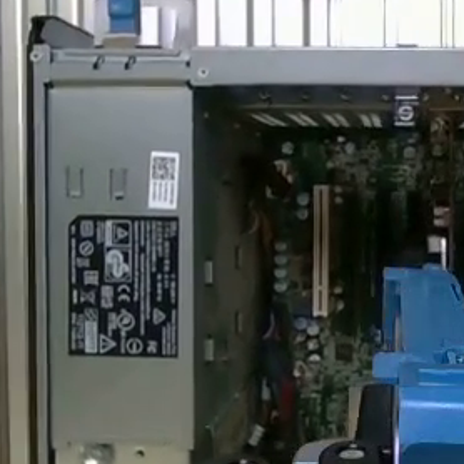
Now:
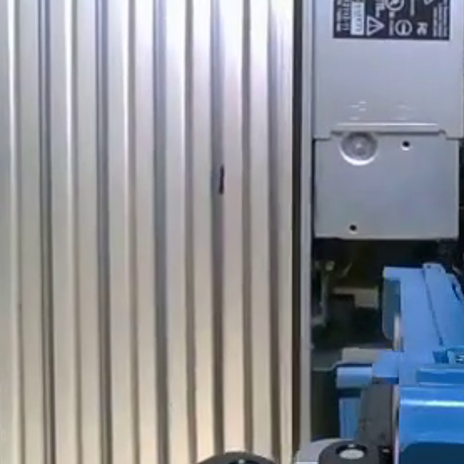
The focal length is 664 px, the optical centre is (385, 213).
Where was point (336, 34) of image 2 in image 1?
[71, 351]
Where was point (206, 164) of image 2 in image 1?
hidden
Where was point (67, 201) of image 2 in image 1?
out of view
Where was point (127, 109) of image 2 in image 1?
out of view
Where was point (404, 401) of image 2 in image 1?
on the gripper
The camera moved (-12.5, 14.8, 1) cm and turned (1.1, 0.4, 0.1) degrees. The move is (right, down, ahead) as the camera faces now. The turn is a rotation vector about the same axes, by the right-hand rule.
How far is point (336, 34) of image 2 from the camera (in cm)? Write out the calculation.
In image 1: (71, 351)
Lens distortion: small
Without the rotation = (71, 351) rotated by (-1.1, -0.4, -0.1) degrees = (64, 365)
Disparity in y = 365 - 34 = 331 px
Pixels from centre = 365 - 213 = 152 px
Depth = (focal length × move down - pixels from centre × move ahead) / disparity = (664 × 14.8 - 152 × 1) / 331 = (9827.2 - 152) / 331 = 9675.2 / 331 = 29.2 cm
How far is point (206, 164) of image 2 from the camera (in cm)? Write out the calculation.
In image 1: hidden, so can't triangulate
Estimated depth ≈ 46.6 cm
